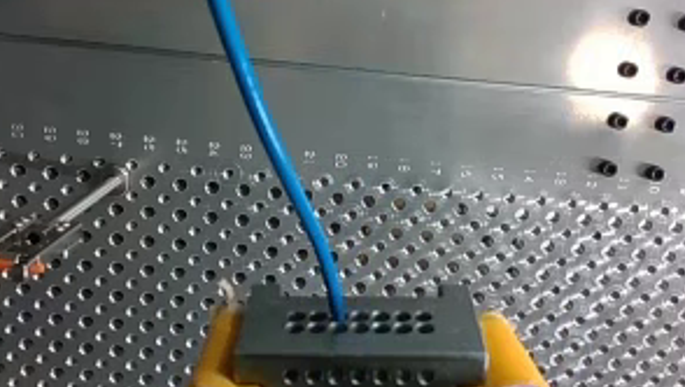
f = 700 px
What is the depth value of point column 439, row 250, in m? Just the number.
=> 0.461
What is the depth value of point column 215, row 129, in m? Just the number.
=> 0.438
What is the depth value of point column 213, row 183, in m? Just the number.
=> 0.453
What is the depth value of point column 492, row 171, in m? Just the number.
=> 0.444
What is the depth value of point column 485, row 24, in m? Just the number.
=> 0.421
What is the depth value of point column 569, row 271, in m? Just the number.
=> 0.461
